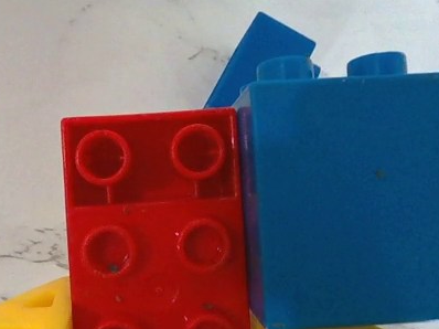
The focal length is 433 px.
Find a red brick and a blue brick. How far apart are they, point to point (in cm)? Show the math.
Red brick: at (159, 275), depth: about 7.4 cm
Blue brick: at (346, 201), depth: about 6.5 cm
Difference across the image: about 3.1 cm
Depth difference = 7.4 - 6.5 = 0.9 cm
Distance = sqrt(difference across the image^2 + depth difference^2) = sqrt(3.1^2 + 0.9^2) = 3.2 cm
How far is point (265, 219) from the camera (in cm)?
6.4
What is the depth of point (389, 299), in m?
0.065
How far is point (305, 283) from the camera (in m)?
0.064
